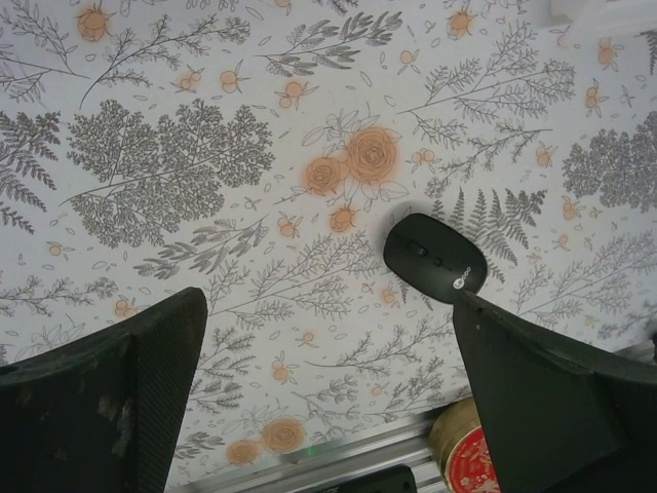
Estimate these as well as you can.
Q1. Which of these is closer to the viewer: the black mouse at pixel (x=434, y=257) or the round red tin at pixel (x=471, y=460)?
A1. The black mouse is closest.

